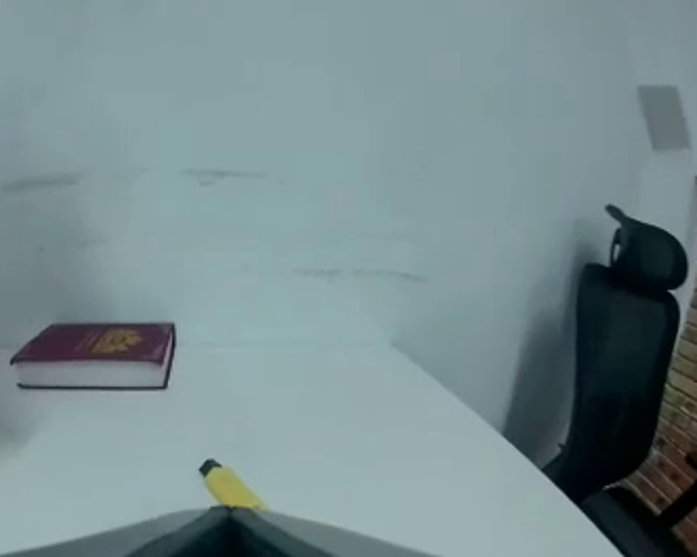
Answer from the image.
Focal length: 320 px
<question>Which is the closer of the two, the spot at pixel [261, 104] or the spot at pixel [410, 459]?
[a] the spot at pixel [410, 459]
[b] the spot at pixel [261, 104]</question>
<answer>[a] the spot at pixel [410, 459]</answer>
<question>Which is the closer of the two, the spot at pixel [423, 219] or the spot at pixel [246, 486]?
[a] the spot at pixel [246, 486]
[b] the spot at pixel [423, 219]</question>
<answer>[a] the spot at pixel [246, 486]</answer>
<question>Which is the closer of the two, the spot at pixel [328, 337] or the spot at pixel [202, 320]?
[a] the spot at pixel [328, 337]
[b] the spot at pixel [202, 320]</question>
<answer>[b] the spot at pixel [202, 320]</answer>
